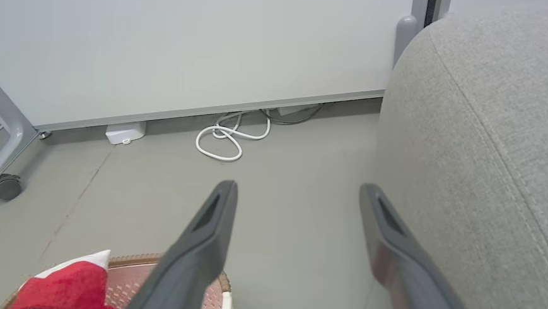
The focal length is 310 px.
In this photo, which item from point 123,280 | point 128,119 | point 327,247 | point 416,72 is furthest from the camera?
point 128,119

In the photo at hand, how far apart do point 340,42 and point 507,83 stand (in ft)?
1.529

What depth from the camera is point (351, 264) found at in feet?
1.618

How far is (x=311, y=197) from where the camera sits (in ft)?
2.017

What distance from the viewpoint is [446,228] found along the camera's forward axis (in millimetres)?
204

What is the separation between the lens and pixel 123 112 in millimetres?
800

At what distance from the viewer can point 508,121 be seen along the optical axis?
195 mm

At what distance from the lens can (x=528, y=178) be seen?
0.533ft

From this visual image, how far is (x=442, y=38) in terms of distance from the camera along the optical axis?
12.21 inches

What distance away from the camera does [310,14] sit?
612mm

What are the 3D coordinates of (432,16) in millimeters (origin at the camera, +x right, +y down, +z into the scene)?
(316, -278, 602)

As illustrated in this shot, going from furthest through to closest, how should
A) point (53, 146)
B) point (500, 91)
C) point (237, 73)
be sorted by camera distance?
1. point (53, 146)
2. point (237, 73)
3. point (500, 91)

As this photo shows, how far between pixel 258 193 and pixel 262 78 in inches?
10.33

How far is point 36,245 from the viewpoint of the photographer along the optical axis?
0.639m

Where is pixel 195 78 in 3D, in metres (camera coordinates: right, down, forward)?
(-0.175, -0.170, 0.722)

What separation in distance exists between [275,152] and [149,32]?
36.0 centimetres

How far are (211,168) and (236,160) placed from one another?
5.9 centimetres

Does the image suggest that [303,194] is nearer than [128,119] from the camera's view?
Yes

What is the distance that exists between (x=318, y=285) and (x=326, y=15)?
501 mm

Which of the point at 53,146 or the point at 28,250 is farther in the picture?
the point at 53,146

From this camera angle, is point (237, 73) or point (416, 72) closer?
point (416, 72)

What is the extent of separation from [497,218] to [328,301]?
35.0 cm

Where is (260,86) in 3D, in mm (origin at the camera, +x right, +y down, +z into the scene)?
(-30, -156, 726)
